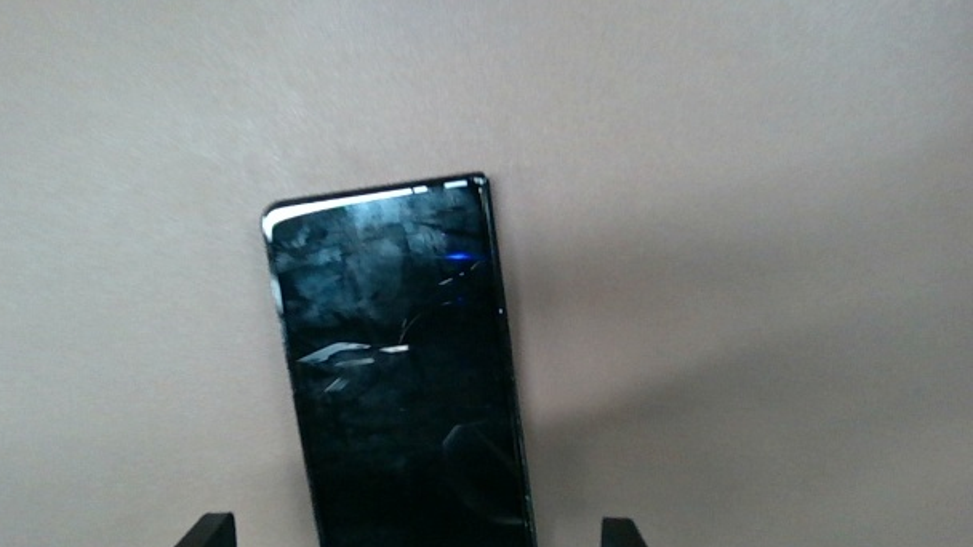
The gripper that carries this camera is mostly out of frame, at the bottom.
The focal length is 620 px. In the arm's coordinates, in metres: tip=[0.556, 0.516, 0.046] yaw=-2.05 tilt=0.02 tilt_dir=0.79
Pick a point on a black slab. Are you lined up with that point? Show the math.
Black slab: pixel (405, 408)
Spot straight below the gripper: (432, 480)
Error right in the picture ≈ -0.008 m
Error up in the picture ≈ 0.024 m
Picture right, in the arm's axes = (cos(yaw), sin(yaw)) = (cos(-2.05), sin(-2.05)) = (-0.461, -0.887)
Picture up, in the arm's axes = (-sin(yaw), cos(yaw)) = (0.887, -0.461)
Move = error right × picture right + error up × picture up = -0.008 × (-0.461, -0.887) + 0.024 × (0.887, -0.461) = (0.025, -0.004) m
Goal = tip + move = (0.556, 0.516) + (0.025, -0.004) = (0.581, 0.512) m
Distance to move = √(0.025² + (-0.004)²) = 0.025 m
Lined up (within 0.02 m)? 0.025 ≥ 0.02, so no
